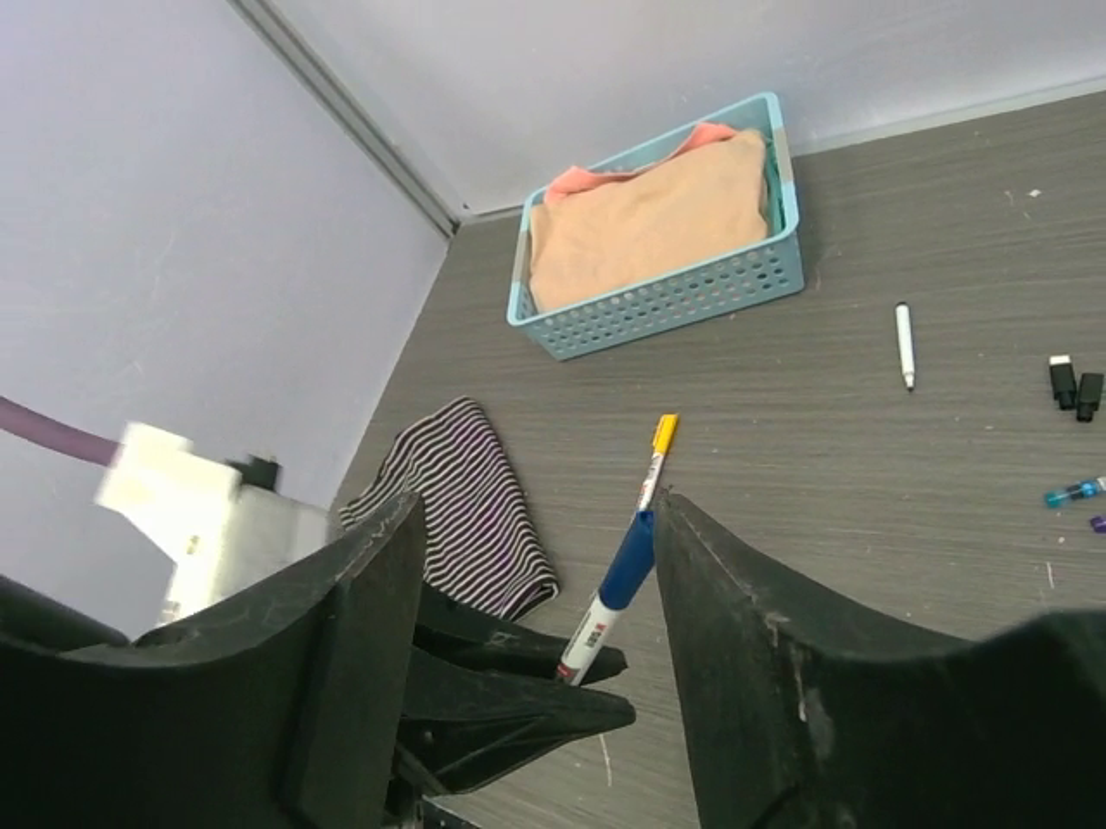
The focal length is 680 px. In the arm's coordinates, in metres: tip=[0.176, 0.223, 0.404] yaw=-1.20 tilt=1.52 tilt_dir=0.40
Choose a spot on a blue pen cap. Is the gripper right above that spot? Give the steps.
Blue pen cap: at (631, 565)
Spot straight below the gripper: (868, 774)
Error right in the image: about -0.006 m
Error up in the image: about 0.012 m
Image right, in the arm's axes = (cos(yaw), sin(yaw)) = (cos(-1.20), sin(-1.20)) = (0.362, -0.932)
Image up, in the arm's axes = (-sin(yaw), cos(yaw)) = (0.932, 0.362)
Move = error right * image right + error up * image up = -0.006 * (0.362, -0.932) + 0.012 * (0.932, 0.362) = (0.009, 0.010) m
Target = tip + move = (0.176, 0.223) + (0.009, 0.010) = (0.185, 0.233) m
Distance to move = sqrt(0.009^2 + 0.010^2) = 0.013 m
Lined up (within 0.02 m)? 0.013 < 0.02, so yes
